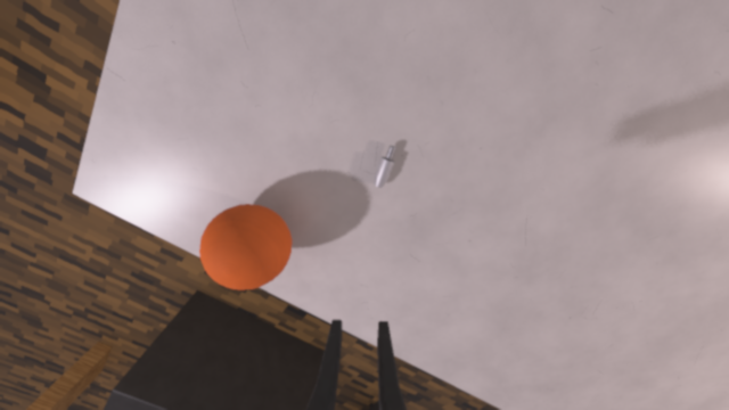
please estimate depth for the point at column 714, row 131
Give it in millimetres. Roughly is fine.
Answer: 202mm
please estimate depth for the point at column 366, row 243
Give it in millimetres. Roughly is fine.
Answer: 248mm
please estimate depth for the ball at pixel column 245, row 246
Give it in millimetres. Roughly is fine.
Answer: 182mm
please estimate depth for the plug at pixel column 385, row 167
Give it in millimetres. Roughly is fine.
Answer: 208mm
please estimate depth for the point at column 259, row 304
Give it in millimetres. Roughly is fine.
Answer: 1415mm
